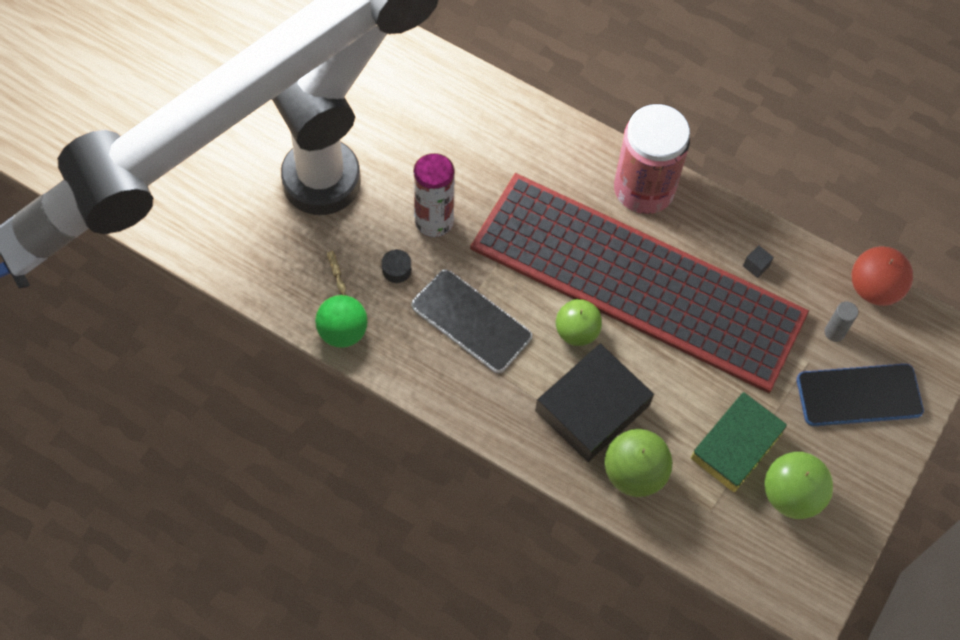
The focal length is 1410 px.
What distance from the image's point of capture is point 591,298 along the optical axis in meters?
1.844

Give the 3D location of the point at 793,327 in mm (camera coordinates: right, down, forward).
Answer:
(407, 10, 1834)

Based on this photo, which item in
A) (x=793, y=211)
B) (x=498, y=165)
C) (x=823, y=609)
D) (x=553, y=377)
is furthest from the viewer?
(x=793, y=211)

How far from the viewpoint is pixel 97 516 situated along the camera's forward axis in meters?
2.667

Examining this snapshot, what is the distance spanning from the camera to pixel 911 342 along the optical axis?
184.6 centimetres

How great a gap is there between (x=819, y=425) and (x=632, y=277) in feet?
1.000

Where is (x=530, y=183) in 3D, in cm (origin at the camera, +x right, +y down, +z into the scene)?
(6.8, -18.5, 191.6)

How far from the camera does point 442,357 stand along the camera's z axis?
1.818m

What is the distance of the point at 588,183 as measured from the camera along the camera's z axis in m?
1.936

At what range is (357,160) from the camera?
6.244 feet

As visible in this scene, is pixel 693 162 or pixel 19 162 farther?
pixel 693 162

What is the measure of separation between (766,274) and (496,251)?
1.185 feet

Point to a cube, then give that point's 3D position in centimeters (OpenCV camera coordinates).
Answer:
[758, 261], at (36.7, -7.7, 186.1)

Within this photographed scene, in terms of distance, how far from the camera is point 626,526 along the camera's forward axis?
1.729m

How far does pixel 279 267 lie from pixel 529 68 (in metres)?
1.406

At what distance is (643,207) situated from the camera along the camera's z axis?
1.896m

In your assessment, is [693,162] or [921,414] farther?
[693,162]

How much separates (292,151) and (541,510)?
1055 millimetres

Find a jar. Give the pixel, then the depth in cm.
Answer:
(652, 159), 179.4 cm
